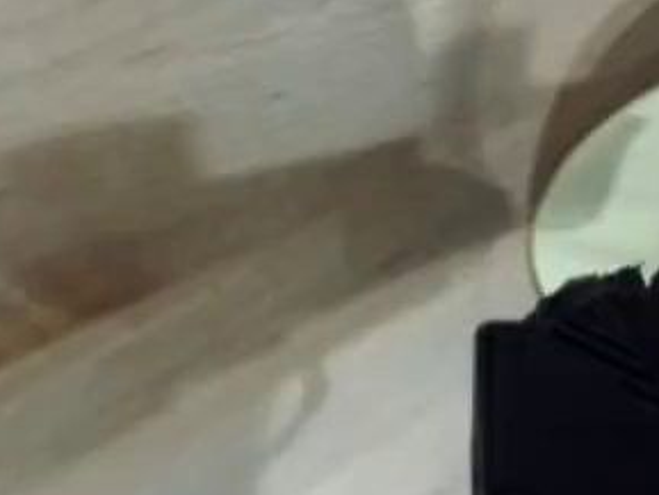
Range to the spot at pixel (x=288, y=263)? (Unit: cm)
18 cm
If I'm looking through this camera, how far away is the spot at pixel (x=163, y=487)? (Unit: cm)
20 cm
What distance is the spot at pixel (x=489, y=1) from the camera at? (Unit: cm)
17 cm
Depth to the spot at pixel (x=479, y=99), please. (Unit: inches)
7 in
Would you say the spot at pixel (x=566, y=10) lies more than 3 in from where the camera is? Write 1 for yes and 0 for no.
1
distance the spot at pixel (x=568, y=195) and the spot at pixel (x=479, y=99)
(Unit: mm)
45 mm
